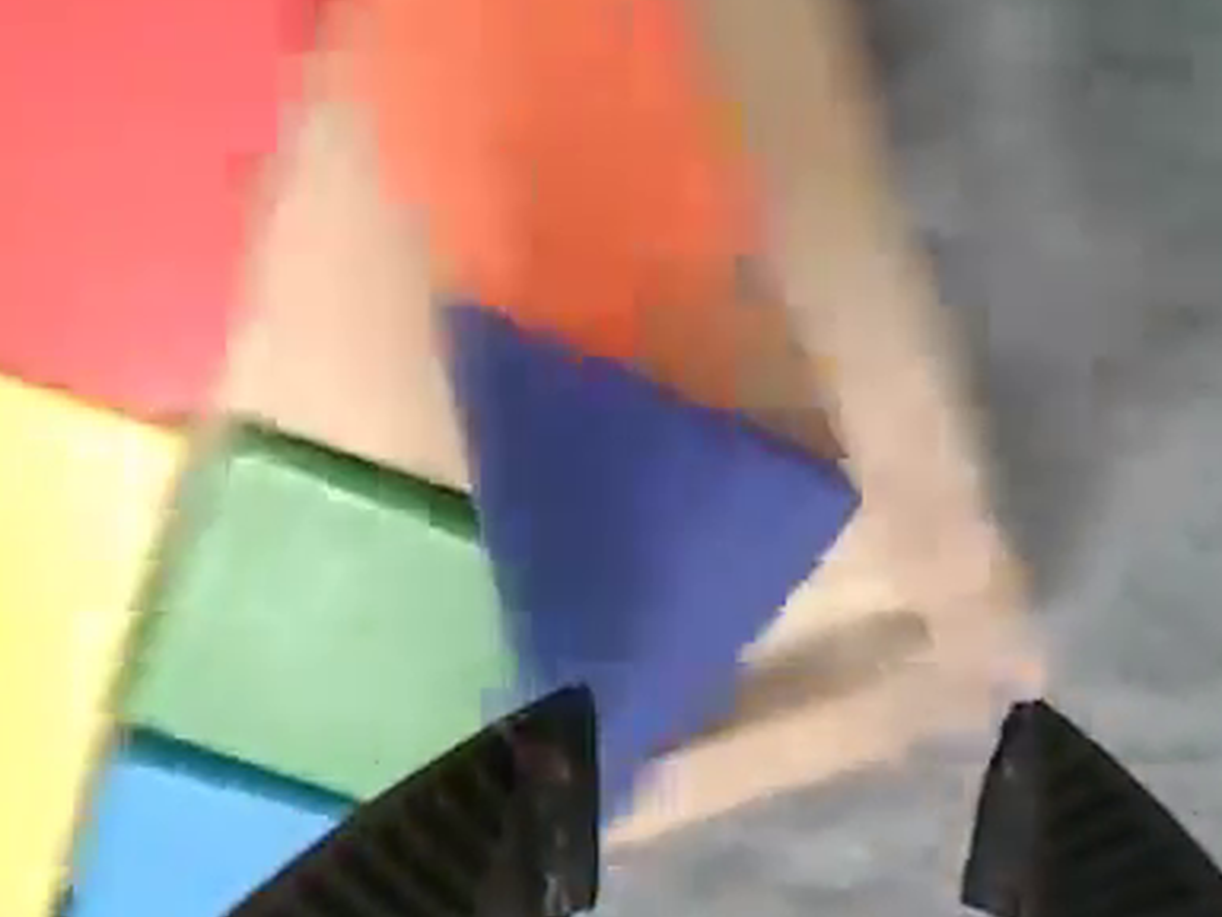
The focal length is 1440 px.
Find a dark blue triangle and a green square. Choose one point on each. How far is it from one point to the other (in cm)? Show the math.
Dark blue triangle: pixel (653, 526), depth ≈ 13.7 cm
Green square: pixel (319, 644), depth ≈ 14.4 cm
Difference across the image ≈ 3.5 cm
Depth difference = 14.4 − 13.7 = 0.7 cm
Distance = √(difference across the image² + depth difference²) = √(3.5² + 0.7²) = 3.6 cm
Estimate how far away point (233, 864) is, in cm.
15.7
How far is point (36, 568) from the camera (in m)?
0.142
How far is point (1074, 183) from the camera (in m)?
0.127
